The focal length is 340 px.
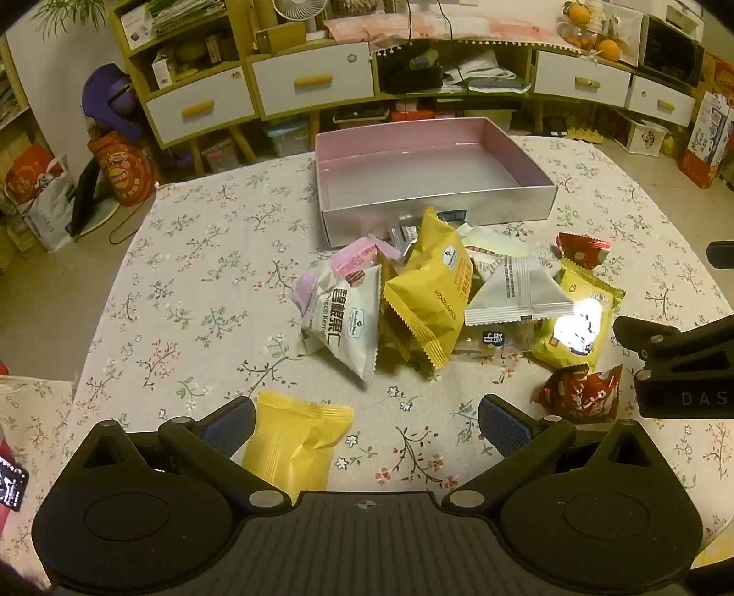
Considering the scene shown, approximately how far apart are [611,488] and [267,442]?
0.193 metres

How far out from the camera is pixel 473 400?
0.235 metres

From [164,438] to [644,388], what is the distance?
165mm

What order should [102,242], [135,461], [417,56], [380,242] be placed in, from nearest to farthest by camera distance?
[135,461], [380,242], [417,56], [102,242]

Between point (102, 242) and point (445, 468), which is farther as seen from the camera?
point (102, 242)

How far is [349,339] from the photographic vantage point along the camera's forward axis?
9.43 inches

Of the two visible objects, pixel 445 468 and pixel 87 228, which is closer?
pixel 445 468

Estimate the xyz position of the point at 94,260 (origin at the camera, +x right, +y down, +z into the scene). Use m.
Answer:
(-1.045, -0.213, 0.986)

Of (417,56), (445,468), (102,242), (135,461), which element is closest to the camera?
(135,461)

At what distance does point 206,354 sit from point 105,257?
1.104 meters

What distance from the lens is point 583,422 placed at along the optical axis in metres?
0.208

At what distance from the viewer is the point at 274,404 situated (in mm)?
236

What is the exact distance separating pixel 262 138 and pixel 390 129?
870 mm

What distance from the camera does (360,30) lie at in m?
0.780

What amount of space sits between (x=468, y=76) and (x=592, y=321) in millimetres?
1062

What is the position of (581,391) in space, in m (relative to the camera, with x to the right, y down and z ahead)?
(0.146, 0.051, 0.197)

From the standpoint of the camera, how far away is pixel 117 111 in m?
0.816

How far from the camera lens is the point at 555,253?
1.033 ft

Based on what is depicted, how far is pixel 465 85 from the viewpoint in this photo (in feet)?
3.024

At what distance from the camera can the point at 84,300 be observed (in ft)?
2.874

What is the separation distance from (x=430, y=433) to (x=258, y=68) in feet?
3.637

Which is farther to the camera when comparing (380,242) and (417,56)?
(417,56)

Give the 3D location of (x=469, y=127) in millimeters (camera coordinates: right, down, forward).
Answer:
(152, -283, 441)
